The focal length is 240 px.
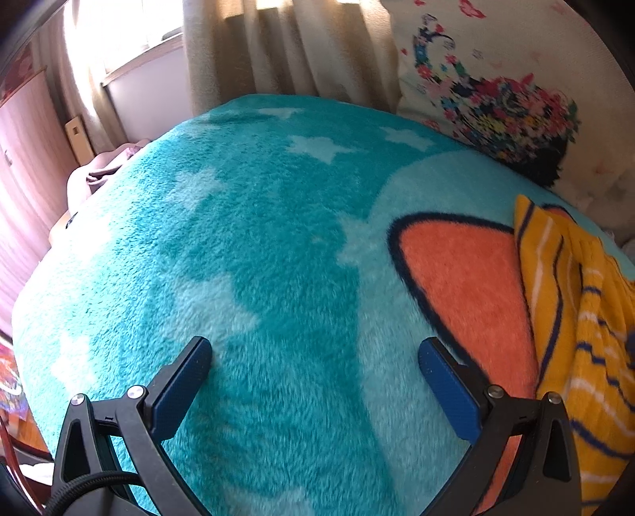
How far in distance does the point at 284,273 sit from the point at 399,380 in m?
0.079

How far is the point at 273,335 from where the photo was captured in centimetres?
11.0

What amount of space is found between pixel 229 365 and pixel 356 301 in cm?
6.9

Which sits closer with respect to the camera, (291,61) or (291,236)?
(291,236)

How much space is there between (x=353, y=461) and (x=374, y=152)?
0.227 m

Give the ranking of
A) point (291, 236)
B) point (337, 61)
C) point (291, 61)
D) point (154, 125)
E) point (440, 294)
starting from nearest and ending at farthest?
point (440, 294)
point (291, 236)
point (337, 61)
point (291, 61)
point (154, 125)

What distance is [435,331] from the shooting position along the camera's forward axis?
0.111 meters

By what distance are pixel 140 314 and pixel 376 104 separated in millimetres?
377

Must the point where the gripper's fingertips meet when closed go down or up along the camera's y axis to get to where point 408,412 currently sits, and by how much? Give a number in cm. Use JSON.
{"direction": "down", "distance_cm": 3.0}

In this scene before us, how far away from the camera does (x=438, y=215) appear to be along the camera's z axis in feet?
0.516

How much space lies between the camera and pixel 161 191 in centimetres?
17.4

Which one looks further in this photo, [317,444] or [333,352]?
[333,352]

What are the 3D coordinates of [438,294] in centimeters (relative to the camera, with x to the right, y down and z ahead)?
(6.8, 1.5, 12.3)

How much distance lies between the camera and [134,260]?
0.443 feet

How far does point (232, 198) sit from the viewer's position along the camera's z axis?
6.48 inches

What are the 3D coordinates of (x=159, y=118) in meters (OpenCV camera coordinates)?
(-0.491, -0.469, 0.543)

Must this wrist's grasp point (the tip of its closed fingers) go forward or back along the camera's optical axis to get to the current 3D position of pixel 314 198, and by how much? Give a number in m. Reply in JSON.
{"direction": "forward", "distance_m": 0.032}

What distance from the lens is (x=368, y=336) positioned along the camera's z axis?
0.363 feet

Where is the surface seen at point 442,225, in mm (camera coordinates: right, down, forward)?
(88, -29, 152)

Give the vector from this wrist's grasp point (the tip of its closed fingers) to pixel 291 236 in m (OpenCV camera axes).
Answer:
(-0.014, -0.053, 0.014)

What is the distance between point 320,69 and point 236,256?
1.058ft

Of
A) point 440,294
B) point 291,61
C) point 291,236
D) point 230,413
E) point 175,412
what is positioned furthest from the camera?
point 291,61

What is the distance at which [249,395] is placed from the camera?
9.4cm

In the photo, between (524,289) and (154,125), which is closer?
(524,289)

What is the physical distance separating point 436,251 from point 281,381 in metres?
0.117

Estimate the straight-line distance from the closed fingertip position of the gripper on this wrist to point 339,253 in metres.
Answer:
0.045

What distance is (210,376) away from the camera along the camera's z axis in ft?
0.324
